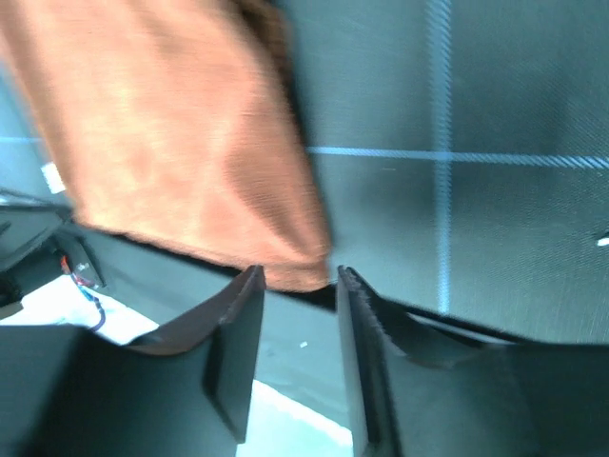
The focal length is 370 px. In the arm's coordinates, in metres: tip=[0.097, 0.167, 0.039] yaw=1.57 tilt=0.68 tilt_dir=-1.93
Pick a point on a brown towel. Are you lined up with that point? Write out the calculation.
Brown towel: pixel (155, 95)
Going straight down, the gripper lands at: (345, 230)
Offset right in the image ≈ -0.117 m
Offset up in the image ≈ 0.040 m
Image right, in the arm's axes = (cos(yaw), sin(yaw)) = (cos(1.57), sin(1.57)) = (0.001, 1.000)
Image up, in the arm's axes = (-sin(yaw), cos(yaw)) = (-1.000, 0.001)
Move = offset right × image right + offset up × image up = -0.117 × (0.001, 1.000) + 0.040 × (-1.000, 0.001) = (-0.040, -0.117) m
Goal = tip + move = (0.097, 0.167) + (-0.040, -0.117) = (0.057, 0.050) m
Length of the move = √((-0.040)² + (-0.117)²) = 0.124 m
Lined up (within 0.02 m)? 0.124 ≥ 0.02, so no
